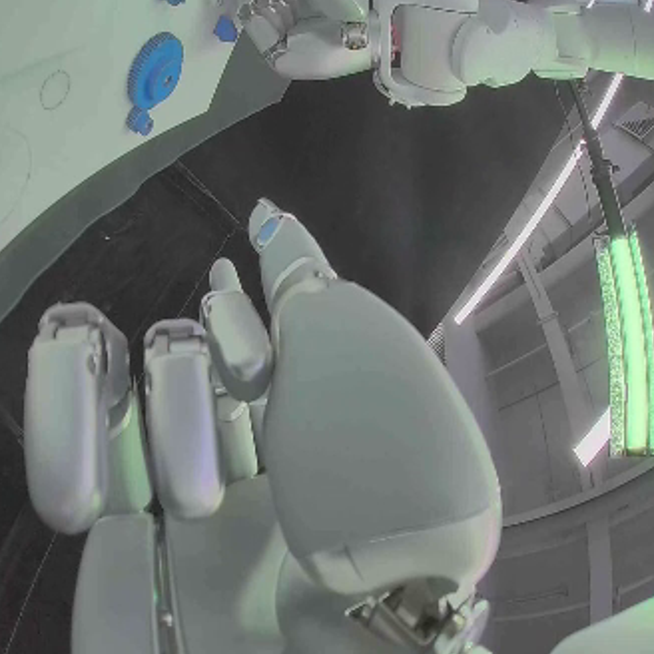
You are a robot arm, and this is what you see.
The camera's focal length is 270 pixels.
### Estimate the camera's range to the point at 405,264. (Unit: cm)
~117.8 cm

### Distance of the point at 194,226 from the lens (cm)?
~80.4 cm

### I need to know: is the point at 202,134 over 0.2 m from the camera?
Yep

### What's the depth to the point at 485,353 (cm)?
~269.0 cm

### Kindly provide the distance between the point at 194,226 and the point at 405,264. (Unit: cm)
~88.3 cm

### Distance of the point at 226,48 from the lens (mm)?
~249 mm

